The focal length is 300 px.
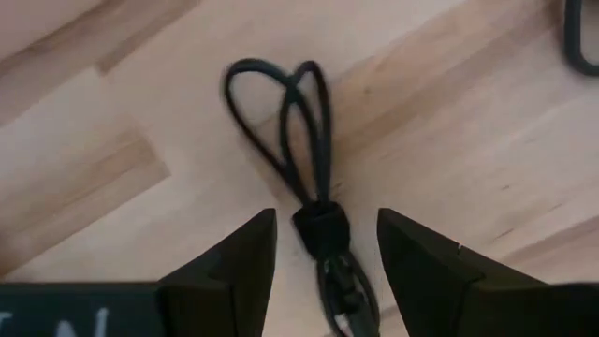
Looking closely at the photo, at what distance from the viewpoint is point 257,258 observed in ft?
0.252

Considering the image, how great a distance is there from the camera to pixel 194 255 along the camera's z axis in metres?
0.124

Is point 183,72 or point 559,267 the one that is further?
point 559,267

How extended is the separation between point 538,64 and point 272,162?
0.330 feet

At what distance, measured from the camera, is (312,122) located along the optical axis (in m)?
0.105

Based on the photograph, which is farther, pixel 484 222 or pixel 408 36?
pixel 484 222

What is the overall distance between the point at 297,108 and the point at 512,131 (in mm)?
81

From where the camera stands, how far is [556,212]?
0.122 metres

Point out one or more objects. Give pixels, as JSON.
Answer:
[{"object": "bundled black cable", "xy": [314, 229]}]

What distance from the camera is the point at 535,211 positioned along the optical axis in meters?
0.122

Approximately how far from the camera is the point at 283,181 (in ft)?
0.380

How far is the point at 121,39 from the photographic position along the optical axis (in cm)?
10.1

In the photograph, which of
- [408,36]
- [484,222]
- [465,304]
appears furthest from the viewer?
[484,222]

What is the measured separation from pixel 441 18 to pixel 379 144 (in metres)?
0.047

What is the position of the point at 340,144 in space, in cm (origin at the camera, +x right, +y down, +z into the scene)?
(1.4, -1.0, 11.3)

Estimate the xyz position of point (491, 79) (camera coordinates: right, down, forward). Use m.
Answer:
(0.068, -0.033, 0.107)

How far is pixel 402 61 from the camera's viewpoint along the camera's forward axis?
0.105 m
